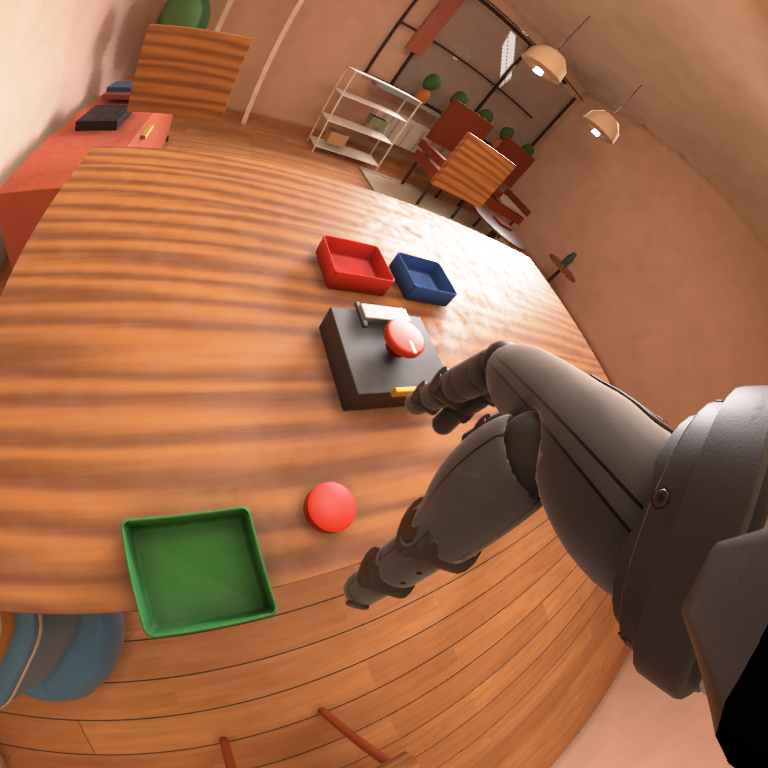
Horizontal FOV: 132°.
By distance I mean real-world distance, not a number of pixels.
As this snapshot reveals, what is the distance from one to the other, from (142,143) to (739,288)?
5394 millimetres

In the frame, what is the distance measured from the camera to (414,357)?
0.479 meters

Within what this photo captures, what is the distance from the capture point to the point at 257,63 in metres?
2.186

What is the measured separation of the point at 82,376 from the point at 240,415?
214 mm

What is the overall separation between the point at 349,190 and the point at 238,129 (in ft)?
8.993

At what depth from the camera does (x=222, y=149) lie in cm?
201.6

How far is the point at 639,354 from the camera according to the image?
131.72 inches

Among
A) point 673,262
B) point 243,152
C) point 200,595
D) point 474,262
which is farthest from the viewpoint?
point 673,262

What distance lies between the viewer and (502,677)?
3.304 ft

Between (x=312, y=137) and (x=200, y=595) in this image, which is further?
(x=312, y=137)

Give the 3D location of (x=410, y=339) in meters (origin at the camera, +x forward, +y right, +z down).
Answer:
(0.479, 0.038, -0.065)

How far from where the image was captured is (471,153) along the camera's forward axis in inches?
55.04

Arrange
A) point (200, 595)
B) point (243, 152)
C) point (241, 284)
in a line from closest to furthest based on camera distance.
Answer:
point (200, 595) < point (241, 284) < point (243, 152)

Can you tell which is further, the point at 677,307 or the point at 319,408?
the point at 677,307

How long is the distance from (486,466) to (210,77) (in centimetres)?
145.6

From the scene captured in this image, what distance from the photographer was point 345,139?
2.746 m

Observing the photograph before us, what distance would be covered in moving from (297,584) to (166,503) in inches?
32.46

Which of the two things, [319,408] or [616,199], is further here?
[616,199]

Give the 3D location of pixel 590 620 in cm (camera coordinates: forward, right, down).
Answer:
(141.6, 128.3, 146.9)

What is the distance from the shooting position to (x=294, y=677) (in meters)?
0.726

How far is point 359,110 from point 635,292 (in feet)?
13.658

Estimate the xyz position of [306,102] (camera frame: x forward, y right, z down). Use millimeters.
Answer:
(2836, -904, -3285)

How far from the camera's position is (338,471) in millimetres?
408
